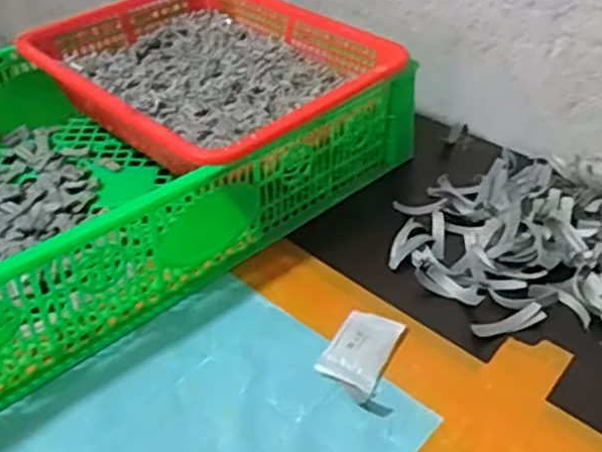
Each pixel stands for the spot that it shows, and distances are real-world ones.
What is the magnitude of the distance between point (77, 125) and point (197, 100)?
0.410 feet

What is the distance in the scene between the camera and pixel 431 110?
0.74 m

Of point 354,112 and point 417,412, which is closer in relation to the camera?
point 417,412

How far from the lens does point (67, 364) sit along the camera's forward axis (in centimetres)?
48.3

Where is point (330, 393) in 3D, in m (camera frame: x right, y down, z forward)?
(0.019, 0.105, 0.451)

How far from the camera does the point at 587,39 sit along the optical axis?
1.901ft

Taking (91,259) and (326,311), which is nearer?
(91,259)

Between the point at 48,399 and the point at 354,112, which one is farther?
the point at 354,112

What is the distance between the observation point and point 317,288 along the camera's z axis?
52.8cm

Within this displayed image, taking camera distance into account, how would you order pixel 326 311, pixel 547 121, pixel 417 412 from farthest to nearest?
pixel 547 121
pixel 326 311
pixel 417 412

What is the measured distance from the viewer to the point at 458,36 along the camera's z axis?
0.67m

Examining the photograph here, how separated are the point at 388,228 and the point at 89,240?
0.775ft

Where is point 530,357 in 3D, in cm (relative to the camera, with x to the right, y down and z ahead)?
(15.5, 8.8, 47.2)

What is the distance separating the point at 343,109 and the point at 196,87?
0.17 m

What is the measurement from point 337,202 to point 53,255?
265 mm

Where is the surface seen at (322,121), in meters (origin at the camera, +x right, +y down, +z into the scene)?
(0.017, -0.083, 0.552)

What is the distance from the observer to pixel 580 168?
57.7cm

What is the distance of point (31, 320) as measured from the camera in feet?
1.48

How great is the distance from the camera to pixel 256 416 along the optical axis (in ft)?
1.44

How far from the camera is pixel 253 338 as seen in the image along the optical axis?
1.609 feet

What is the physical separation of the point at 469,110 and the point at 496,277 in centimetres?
23.3

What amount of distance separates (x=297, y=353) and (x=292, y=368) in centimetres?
1.2

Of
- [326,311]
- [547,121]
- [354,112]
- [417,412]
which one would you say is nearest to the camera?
[417,412]
